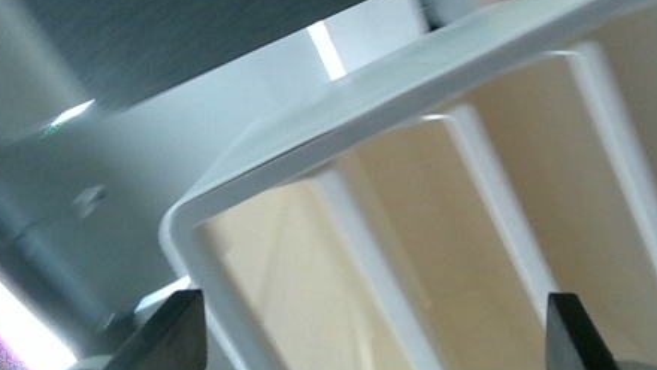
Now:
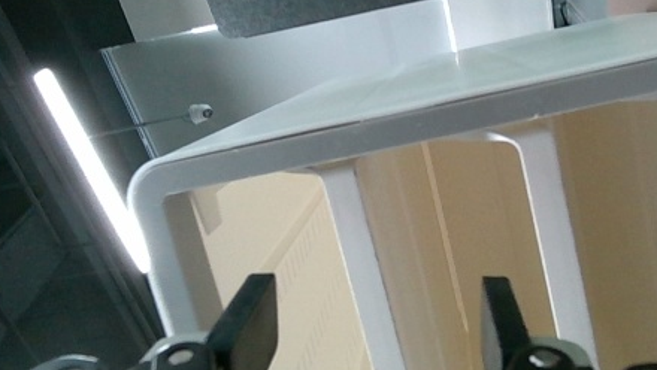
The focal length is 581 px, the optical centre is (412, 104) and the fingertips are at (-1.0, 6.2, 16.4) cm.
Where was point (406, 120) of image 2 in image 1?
[363, 121]
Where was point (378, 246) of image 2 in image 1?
[371, 226]
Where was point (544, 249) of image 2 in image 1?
[496, 203]
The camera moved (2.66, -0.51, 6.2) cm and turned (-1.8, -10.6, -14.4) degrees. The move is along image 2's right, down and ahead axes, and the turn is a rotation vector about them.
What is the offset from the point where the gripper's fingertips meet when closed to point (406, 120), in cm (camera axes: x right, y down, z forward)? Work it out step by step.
In image 1: (363, 121)
Lens distortion: small
With the camera's turn undone = (363, 121) rotated by (1.8, 10.6, 14.4) degrees = (469, 104)
Parallax in x = 469 - 406 = 63 px
Pixels from centre = 469 - 412 = 57 px
Depth = (focal length · move right - pixels from centre · move ahead) / parallax = (581 · 2.66 - 57 · 6.2) / 63 = (1545.46 - 353.4) / 63 = 1192.06 / 63 = 18.9 cm
Right of the camera = (x - centre x) · depth / focal length = (406 - 412) · 18.9 / 581 = -0.2 cm
Down from the camera = (y - centre y) · depth / focal length = (120 - 104) · 18.9 / 581 = 0.5 cm
From the fingertips = (right, down, depth) - fingertips = (-0.2, 0.5, 18.9) - (-1.0, 6.2, 16.4) = (0.8, -5.7, 2.5) cm
Would the fingertips close on that exact spot? no
